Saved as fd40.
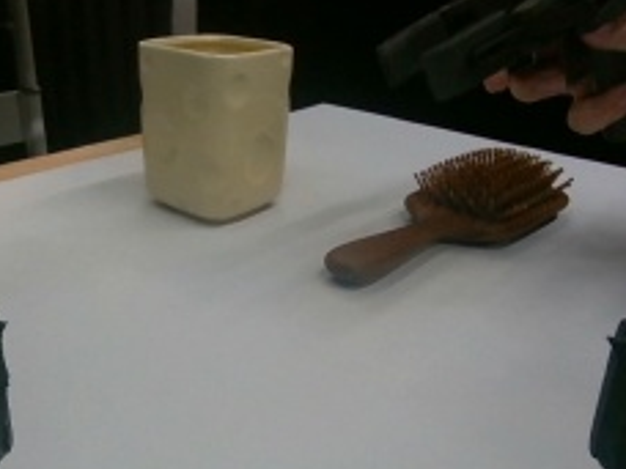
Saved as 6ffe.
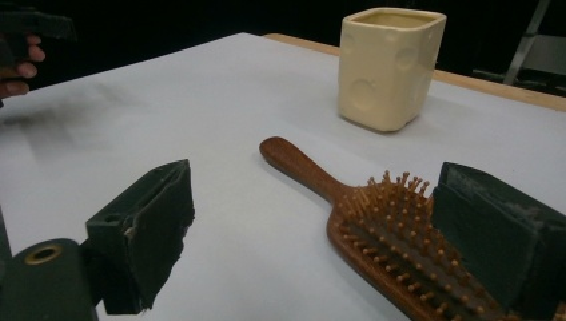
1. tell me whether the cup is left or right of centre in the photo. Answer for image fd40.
left
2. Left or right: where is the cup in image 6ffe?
right
